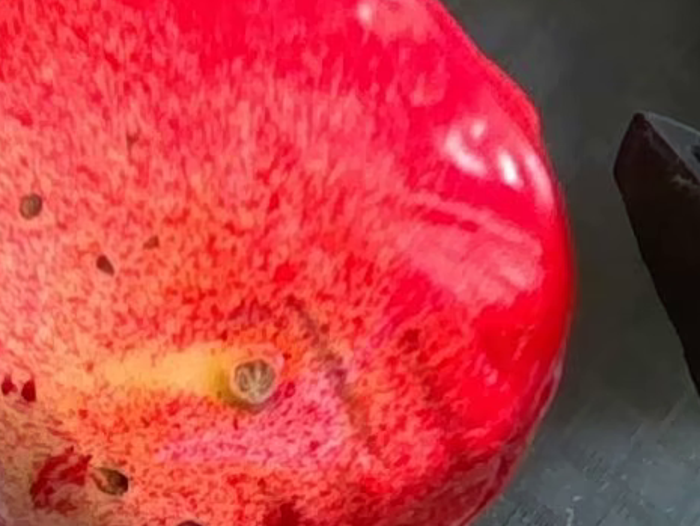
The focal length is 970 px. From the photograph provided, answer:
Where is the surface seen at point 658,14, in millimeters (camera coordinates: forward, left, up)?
(173, -51, 43)

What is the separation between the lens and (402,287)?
0.292 feet

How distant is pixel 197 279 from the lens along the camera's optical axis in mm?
87

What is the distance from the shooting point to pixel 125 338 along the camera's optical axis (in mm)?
87

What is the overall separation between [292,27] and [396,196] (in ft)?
0.059

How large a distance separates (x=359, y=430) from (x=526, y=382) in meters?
0.017

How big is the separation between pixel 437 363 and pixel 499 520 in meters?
0.073

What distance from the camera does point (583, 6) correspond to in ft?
0.565

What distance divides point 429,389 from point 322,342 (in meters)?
0.010

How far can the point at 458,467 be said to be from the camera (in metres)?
0.095

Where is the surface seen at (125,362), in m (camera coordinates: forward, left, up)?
(0.087, 0.020, -0.009)

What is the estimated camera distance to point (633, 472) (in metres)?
0.160

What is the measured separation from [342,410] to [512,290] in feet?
0.061

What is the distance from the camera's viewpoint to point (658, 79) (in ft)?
0.564

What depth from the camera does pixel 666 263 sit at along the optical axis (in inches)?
4.59

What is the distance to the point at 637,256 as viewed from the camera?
0.167m

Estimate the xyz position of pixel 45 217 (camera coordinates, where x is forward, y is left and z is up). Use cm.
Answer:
(8.7, 2.8, 0.4)
